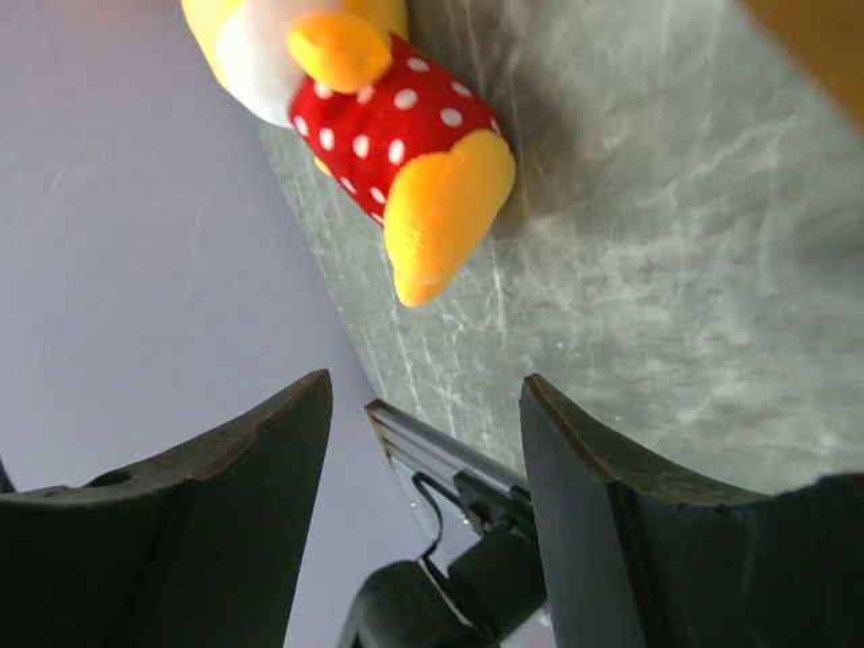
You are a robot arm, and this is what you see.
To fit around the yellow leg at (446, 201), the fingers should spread 3.8 cm.
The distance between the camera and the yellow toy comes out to 18.4 cm.
